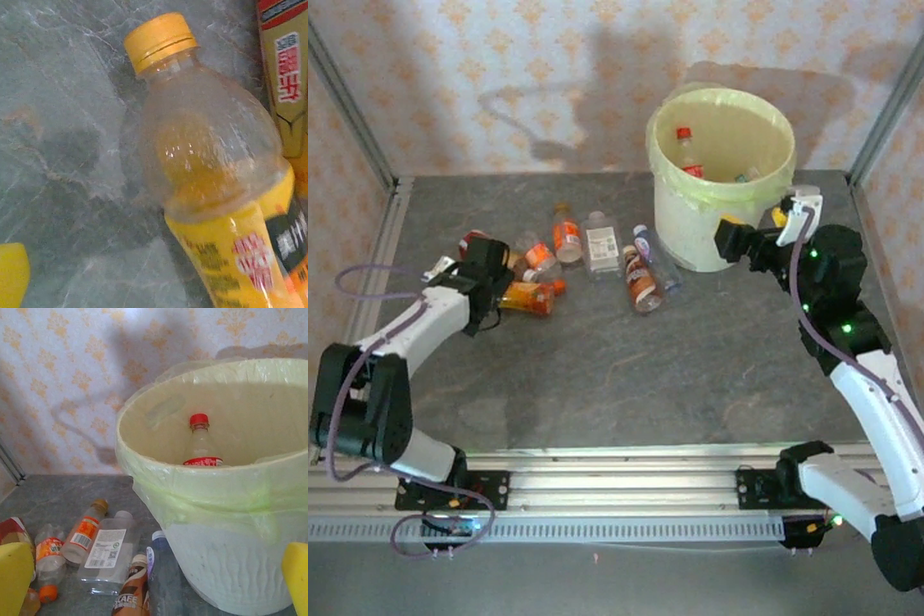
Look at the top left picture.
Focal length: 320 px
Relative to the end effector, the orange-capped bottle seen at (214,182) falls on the right.
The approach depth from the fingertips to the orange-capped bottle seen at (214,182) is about 1.3 in.
